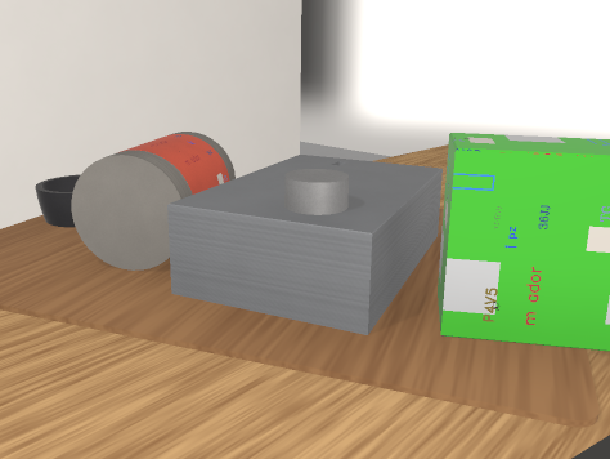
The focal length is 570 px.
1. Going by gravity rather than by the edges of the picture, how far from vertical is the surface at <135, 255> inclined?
0 degrees
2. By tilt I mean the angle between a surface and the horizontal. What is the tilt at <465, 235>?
90 degrees
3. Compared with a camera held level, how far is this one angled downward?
18 degrees
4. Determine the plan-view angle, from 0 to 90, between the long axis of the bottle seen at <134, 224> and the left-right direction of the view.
80 degrees
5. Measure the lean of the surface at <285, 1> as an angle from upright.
0 degrees
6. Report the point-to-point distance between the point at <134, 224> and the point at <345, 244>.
13 cm
